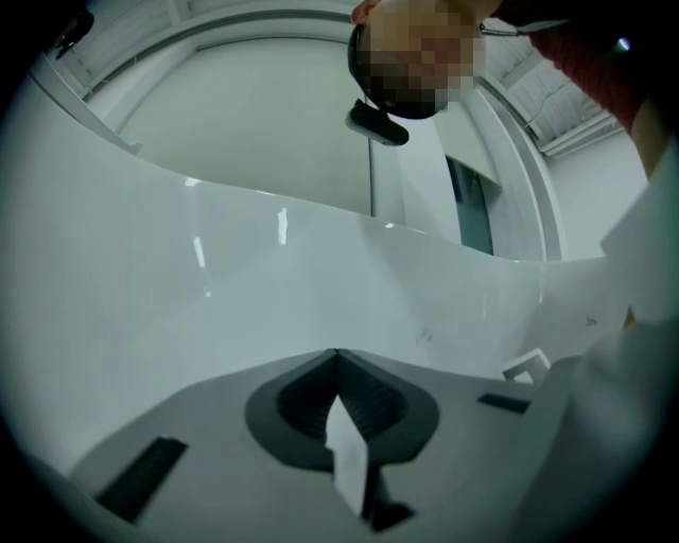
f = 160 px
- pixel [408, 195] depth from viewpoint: 574 millimeters.
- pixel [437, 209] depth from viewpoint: 583 millimeters.
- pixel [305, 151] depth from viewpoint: 526 millimeters.
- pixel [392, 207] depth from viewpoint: 559 millimeters.
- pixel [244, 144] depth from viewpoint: 480 millimeters.
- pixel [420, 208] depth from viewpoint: 576 millimeters.
